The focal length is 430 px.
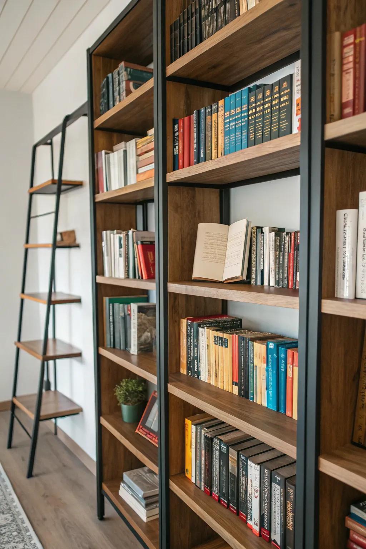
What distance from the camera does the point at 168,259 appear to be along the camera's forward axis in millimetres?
1587

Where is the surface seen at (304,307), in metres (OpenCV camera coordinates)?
(0.28, 0.08, 0.99)

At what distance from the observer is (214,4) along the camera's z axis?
1.38m

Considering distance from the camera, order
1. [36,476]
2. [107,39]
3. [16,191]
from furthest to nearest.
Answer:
[16,191], [36,476], [107,39]

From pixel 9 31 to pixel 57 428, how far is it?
8.92ft

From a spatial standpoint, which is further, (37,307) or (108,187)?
(37,307)

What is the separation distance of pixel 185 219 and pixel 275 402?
726 mm

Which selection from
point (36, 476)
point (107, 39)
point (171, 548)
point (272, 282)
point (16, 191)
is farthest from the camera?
point (16, 191)

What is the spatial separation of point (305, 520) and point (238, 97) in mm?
1143

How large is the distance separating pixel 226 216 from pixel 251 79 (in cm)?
50

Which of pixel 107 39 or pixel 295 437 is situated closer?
pixel 295 437

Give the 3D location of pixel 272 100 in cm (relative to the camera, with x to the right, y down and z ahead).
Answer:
(24, -47, 118)

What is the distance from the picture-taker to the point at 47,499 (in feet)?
7.88

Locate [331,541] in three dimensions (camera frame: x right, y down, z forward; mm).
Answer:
(362, 650, 1053)

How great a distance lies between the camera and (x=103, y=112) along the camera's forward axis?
210 cm

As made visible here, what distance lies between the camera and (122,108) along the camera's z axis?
1853 millimetres

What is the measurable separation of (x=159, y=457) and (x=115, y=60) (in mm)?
1859

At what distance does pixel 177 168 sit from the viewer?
1.56 meters

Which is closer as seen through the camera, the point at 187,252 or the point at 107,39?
the point at 187,252

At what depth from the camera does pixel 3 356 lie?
3.70 metres

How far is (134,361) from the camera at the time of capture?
75.0 inches

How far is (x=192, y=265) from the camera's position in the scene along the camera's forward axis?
5.38ft

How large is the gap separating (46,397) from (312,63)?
2847 millimetres
